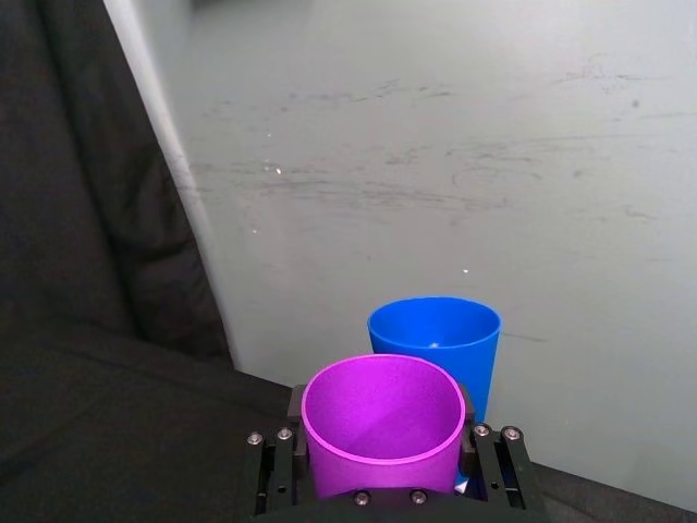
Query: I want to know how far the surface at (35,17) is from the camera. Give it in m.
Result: 0.642 metres
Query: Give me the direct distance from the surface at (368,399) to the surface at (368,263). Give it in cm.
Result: 53.0 centimetres
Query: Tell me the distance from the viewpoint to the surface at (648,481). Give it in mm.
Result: 570 millimetres
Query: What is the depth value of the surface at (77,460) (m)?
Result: 0.394 metres
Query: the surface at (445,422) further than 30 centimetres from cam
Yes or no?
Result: no
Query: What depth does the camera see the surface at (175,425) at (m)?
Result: 0.425 metres
